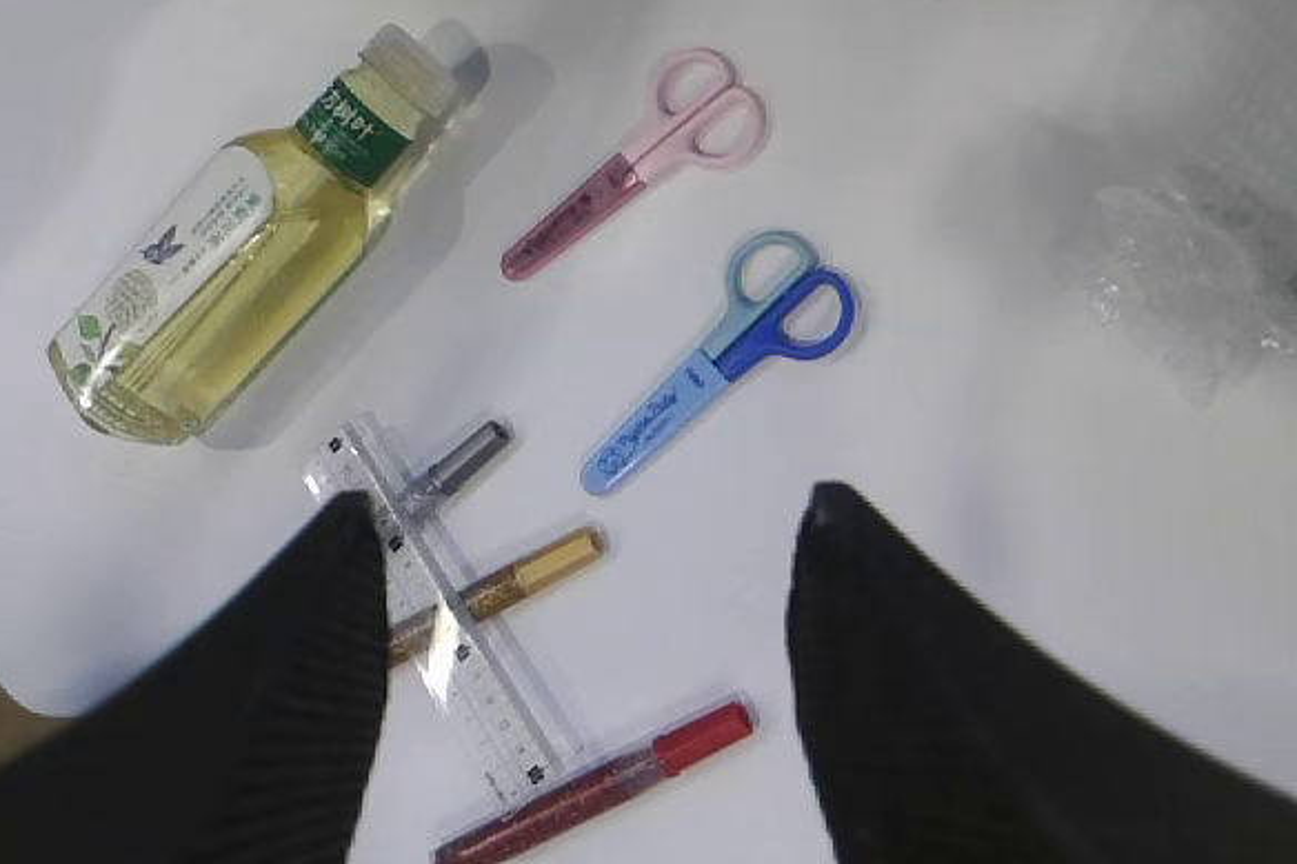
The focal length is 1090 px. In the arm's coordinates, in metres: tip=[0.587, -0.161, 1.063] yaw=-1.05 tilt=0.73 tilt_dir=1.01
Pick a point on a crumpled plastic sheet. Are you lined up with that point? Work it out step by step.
Crumpled plastic sheet: pixel (1187, 278)
Going straight down, the gripper lands at: (878, 508)
Error right in the picture ≈ 0.100 m
Error up in the picture ≈ 0.072 m
Picture right, in the arm's axes = (cos(yaw), sin(yaw)) = (cos(-1.05), sin(-1.05)) = (0.498, -0.867)
Picture up, in the arm's axes = (-sin(yaw), cos(yaw)) = (0.867, 0.498)
Move = error right × picture right + error up × picture up = 0.100 × (0.498, -0.867) + 0.072 × (0.867, 0.498) = (0.112, -0.051) m
Target = tip + move = (0.587, -0.161) + (0.112, -0.051) = (0.699, -0.212) m
Distance to move = √(0.112² + (-0.051)²) = 0.123 m
Lined up (within 0.02 m)? 0.123 ≥ 0.02, so no
